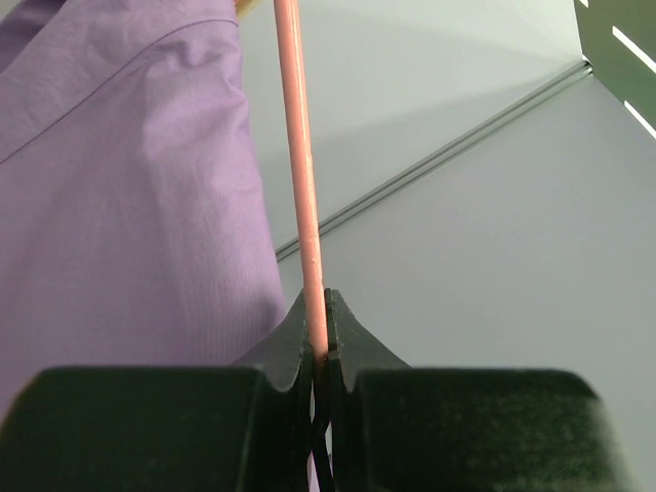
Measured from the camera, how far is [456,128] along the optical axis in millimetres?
958

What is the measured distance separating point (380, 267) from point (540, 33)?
1.984 feet

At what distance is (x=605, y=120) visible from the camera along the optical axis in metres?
0.83

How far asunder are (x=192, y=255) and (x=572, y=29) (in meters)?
0.96

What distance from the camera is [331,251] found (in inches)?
44.38

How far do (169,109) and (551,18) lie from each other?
2.864ft

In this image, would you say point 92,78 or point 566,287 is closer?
point 92,78

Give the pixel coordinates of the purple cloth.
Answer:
[124, 205]

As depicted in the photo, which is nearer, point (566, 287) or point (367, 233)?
point (566, 287)

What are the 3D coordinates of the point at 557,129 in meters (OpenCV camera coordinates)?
(0.509, -0.269, 0.885)

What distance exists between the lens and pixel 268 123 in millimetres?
820

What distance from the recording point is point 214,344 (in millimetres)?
153

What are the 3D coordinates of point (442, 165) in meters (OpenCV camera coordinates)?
(0.288, -0.215, 1.020)

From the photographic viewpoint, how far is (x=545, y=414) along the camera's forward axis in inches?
1.25

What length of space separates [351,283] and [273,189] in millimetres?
314

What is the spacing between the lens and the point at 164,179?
0.548 ft

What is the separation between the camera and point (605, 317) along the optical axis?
0.71 meters

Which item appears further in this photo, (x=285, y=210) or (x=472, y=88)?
(x=285, y=210)
